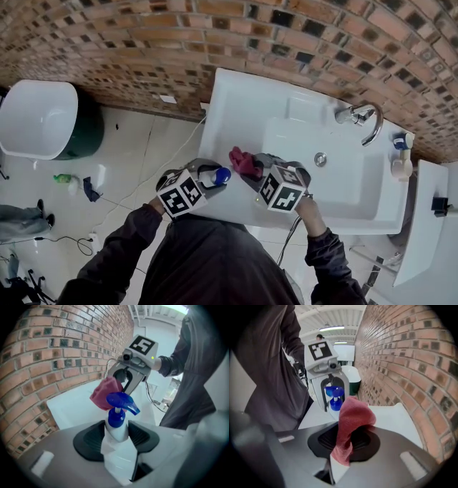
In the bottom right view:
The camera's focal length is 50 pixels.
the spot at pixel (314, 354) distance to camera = 9.8 cm
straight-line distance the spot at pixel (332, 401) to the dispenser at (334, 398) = 1.2 cm
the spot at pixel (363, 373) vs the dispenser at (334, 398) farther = The spot at pixel (363, 373)
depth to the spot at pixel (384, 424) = 19.1 cm
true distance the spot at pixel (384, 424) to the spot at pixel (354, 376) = 152.1 cm
